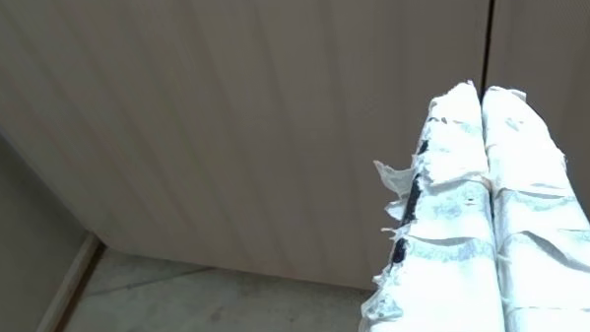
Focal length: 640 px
Estimate the distance from the camera to pixel 569,98. Report lengths in m. Just the number.
0.390
Estimate the distance from the camera to pixel 142,107. Report lengths in m. Just the number.
0.540
Estimate the distance from the camera to pixel 42,197. Report lengths in m. Just the number.
0.771
Estimate the distance from the camera to pixel 25,175. Report lengths in m. Just the number.
0.740
Estimate the distance from the camera to pixel 31,84. Report lengths in m. Just the number.
0.555
Estimate the distance from the camera to pixel 86,19. Report lengths in m. Just the number.
0.466
Taking depth into account, what's the distance between pixel 569,98 and pixel 31,84 in m? Just the number.
0.414
